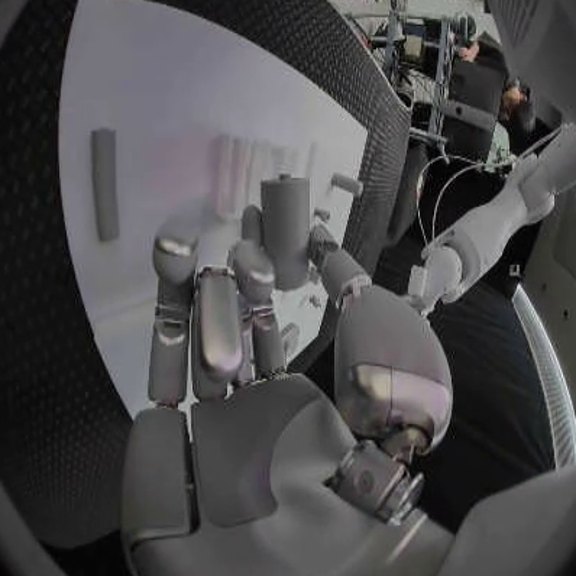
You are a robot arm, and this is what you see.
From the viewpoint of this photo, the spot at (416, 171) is 126.2 centimetres away.
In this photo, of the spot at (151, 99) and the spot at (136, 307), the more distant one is the spot at (136, 307).
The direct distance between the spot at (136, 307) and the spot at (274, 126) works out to 16.9 centimetres.
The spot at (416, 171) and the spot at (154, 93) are 176.8 centimetres apart.
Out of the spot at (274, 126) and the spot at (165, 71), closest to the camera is the spot at (165, 71).
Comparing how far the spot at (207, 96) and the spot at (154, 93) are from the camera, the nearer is the spot at (154, 93).
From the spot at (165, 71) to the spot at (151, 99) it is 1.7 centimetres.
